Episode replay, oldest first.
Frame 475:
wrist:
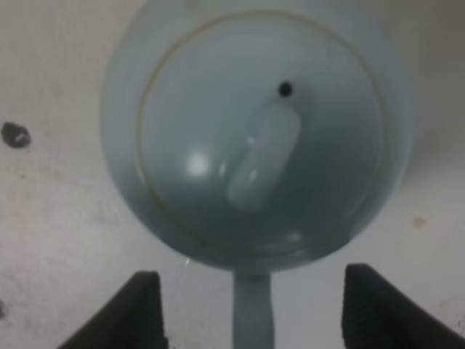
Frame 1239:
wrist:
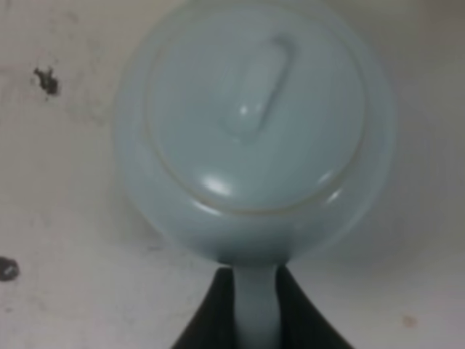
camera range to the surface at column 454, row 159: 17.9 cm
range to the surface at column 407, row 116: 17.9 cm
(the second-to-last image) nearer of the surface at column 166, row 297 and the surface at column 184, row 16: the surface at column 184, row 16
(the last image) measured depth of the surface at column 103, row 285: 10.6 cm
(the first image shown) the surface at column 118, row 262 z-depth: 18.2 cm
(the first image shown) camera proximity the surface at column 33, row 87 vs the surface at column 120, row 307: the surface at column 120, row 307
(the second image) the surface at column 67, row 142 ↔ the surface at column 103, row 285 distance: 8.6 cm
